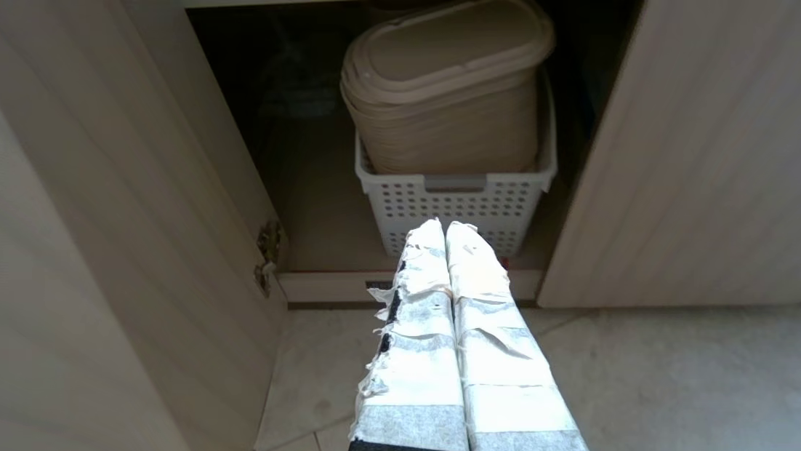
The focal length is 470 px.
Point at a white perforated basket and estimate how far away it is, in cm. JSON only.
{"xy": [489, 201], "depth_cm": 62.9}
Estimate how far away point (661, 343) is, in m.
0.738
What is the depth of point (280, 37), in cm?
96.2
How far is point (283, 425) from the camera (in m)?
0.706
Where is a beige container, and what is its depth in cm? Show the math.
Pixel: (437, 86)
Opposite edges: (342, 90), (536, 84)
Size in pixels = √((536 − 342)² + (90 − 84)²) = 194 px
Real size ≈ 22.9 cm
Distance = focal length × real size ÷ size in pixels = 470 × 22.9 ÷ 194 = 55.5 cm
